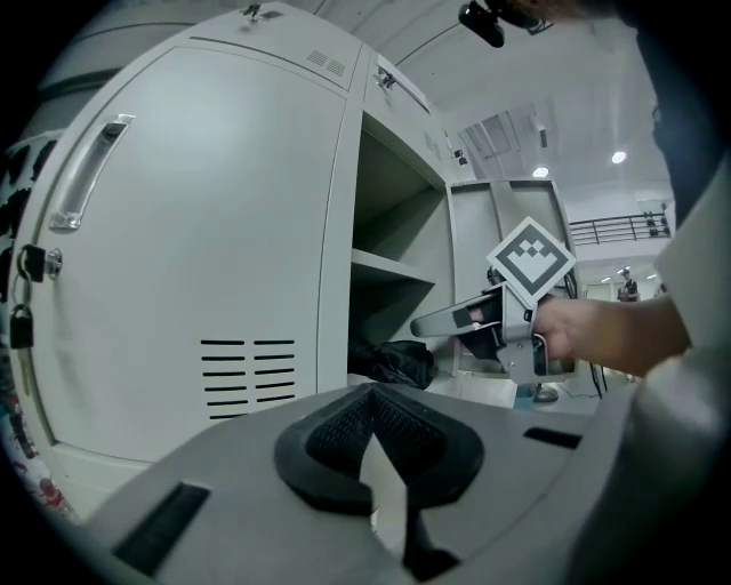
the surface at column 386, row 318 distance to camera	47.6 cm.
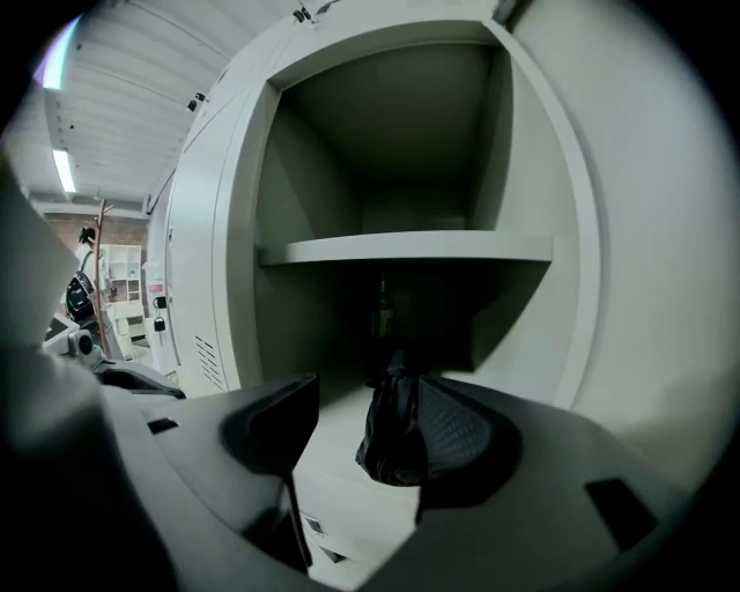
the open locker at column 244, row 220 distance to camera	13.5 cm.
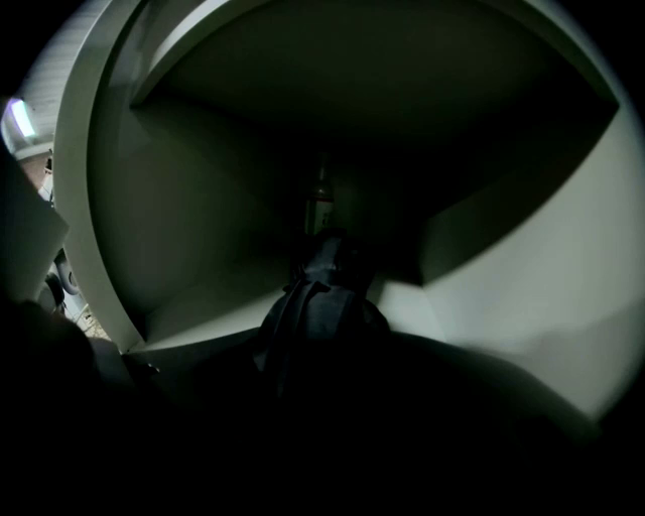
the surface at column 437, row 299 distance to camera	15.6 cm.
